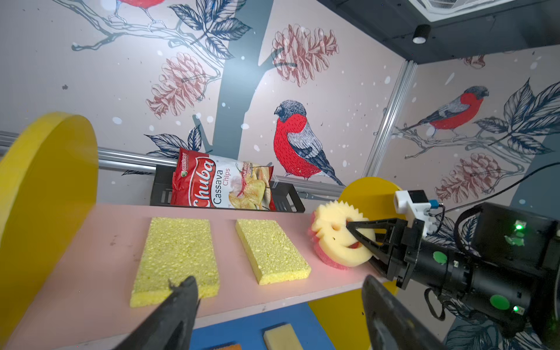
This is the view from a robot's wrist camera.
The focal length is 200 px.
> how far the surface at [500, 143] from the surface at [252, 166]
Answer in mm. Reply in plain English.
Estimated: 673 mm.
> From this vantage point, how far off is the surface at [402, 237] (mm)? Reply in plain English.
The depth is 278 mm.
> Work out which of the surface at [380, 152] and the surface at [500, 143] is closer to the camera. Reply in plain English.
The surface at [500, 143].
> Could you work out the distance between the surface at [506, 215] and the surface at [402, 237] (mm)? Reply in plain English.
About 109 mm apart.
